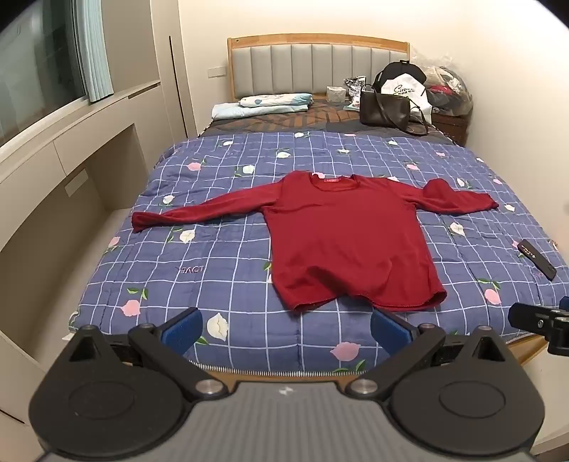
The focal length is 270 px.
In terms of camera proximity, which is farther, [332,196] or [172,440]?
[332,196]

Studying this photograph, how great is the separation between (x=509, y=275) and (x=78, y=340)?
80.3 centimetres

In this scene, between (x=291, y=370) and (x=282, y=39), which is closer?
(x=291, y=370)

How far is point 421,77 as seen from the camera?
1.52 meters

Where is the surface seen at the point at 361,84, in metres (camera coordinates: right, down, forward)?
(0.613, -1.334, 1.817)

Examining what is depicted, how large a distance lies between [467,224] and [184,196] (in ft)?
3.05

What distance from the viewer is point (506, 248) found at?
0.59m

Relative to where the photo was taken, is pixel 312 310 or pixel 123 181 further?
pixel 123 181

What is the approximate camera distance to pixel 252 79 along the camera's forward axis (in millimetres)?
1856

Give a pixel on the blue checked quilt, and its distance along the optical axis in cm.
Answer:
(199, 256), 62.0 cm

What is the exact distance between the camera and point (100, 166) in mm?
1534

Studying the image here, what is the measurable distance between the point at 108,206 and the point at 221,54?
66.02 inches

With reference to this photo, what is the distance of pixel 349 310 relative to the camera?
0.50 metres

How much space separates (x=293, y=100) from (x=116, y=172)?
1.35 metres

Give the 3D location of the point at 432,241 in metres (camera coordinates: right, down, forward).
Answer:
(0.390, -0.014, 0.630)

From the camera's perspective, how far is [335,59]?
1.73 meters

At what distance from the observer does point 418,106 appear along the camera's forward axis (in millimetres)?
1293

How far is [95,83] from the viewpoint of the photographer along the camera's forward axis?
1.33 metres
